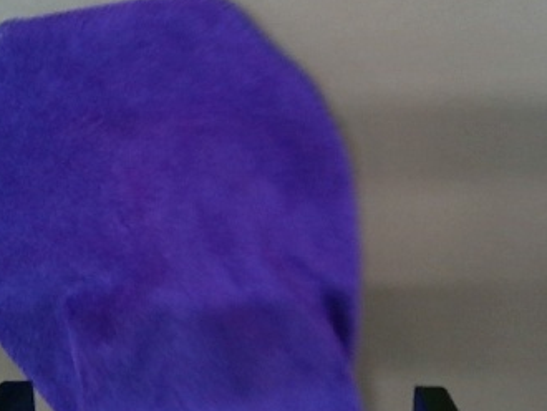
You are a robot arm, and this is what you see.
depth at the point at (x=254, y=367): 24.5 cm
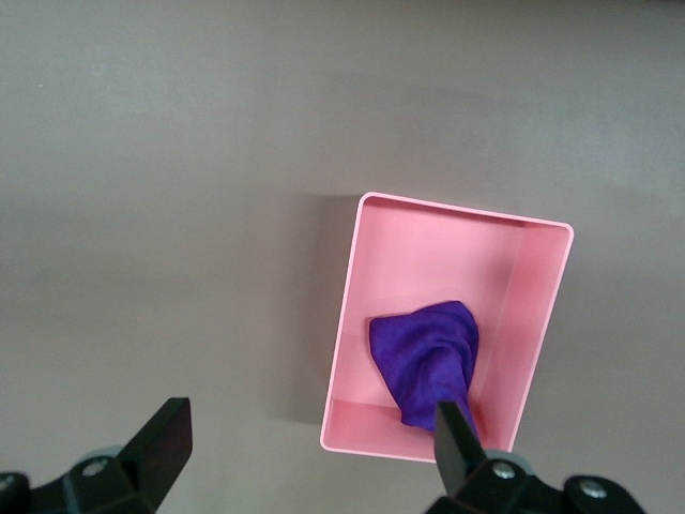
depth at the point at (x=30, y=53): 49.4 cm
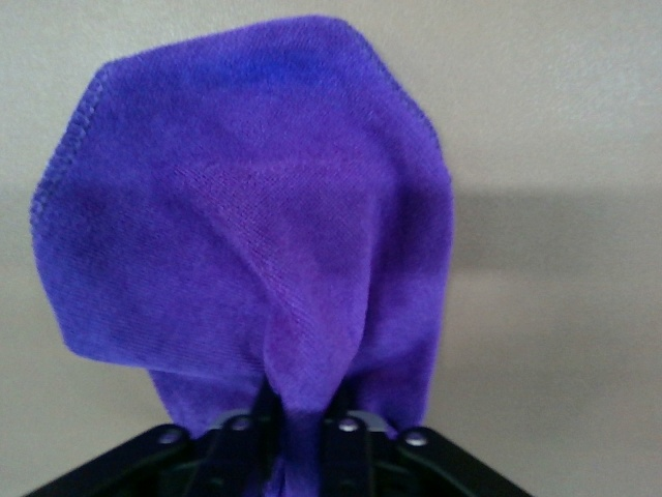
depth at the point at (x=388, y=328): 13.6 cm
